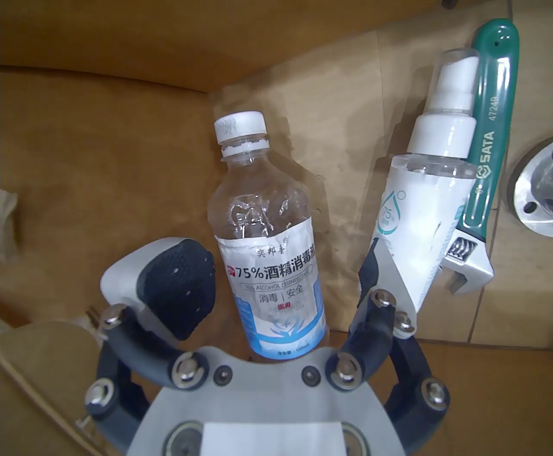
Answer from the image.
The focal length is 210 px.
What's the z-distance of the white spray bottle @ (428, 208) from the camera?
Roughly 4 inches.
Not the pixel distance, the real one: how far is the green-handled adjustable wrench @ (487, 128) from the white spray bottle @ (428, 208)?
About 2 inches, straight-line.
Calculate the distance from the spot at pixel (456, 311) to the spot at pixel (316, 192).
About 5 inches.
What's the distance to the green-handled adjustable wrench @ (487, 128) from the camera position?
Depth: 4 inches.
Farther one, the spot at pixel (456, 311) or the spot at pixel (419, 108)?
My answer is the spot at pixel (456, 311).
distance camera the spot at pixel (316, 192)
It's about 6 inches away.
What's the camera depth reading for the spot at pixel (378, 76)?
4 inches from the camera.
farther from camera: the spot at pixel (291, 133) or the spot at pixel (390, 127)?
My answer is the spot at pixel (291, 133).
